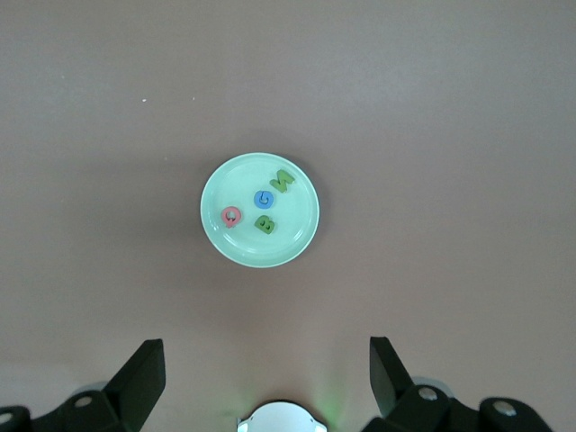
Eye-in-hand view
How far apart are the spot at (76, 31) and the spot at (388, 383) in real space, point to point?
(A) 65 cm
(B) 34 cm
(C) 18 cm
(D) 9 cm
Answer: (A)
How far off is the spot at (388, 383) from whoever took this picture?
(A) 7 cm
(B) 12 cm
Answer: (B)
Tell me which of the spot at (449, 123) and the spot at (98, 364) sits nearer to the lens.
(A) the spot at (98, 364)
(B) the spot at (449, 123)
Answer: (B)
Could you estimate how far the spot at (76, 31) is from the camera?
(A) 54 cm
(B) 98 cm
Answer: (A)
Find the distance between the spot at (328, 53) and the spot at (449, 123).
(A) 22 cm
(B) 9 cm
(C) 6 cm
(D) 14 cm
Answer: (A)
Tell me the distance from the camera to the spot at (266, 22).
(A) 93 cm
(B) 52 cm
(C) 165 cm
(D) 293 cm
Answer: (B)
